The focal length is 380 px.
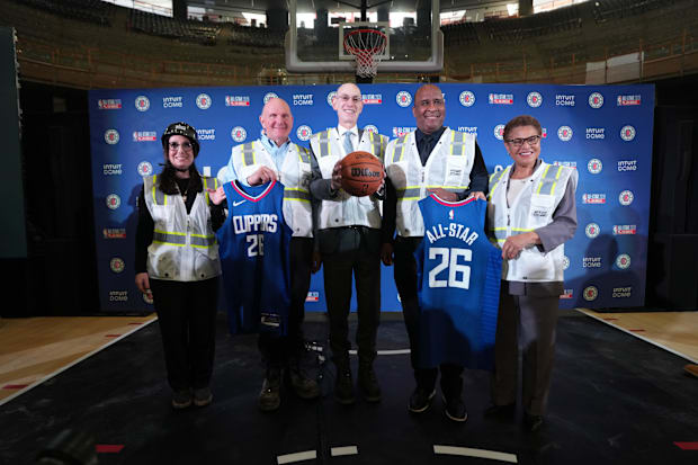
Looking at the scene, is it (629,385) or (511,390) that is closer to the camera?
(511,390)

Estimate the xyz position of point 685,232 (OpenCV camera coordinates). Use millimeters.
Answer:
(4064, 0, 4637)

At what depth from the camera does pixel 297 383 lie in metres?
2.63

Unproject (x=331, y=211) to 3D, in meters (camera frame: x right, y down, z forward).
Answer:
(-0.11, -0.13, 2.38)

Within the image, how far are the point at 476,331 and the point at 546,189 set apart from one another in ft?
2.84

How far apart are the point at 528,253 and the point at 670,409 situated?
1.55 metres

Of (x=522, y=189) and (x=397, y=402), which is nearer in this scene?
(x=522, y=189)

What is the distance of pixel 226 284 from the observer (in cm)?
241

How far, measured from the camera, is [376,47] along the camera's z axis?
5355 millimetres

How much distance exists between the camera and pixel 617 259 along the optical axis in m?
4.59

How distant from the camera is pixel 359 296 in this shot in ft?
8.10

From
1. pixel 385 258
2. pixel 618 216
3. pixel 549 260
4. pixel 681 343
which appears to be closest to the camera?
pixel 549 260

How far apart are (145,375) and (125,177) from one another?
2633 millimetres

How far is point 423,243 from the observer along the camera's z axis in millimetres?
2191

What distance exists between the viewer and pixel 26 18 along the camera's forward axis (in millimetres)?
12656

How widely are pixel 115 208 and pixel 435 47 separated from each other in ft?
15.4

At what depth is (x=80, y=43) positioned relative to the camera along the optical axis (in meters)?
13.8

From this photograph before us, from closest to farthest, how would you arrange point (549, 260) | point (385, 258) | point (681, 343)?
point (549, 260), point (385, 258), point (681, 343)

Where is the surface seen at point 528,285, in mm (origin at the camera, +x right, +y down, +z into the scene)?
(993, 293, 2121)

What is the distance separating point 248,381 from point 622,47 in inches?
685

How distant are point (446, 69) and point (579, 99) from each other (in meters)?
11.4

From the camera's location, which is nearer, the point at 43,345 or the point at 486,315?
the point at 486,315

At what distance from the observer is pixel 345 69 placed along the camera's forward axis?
17.5 feet
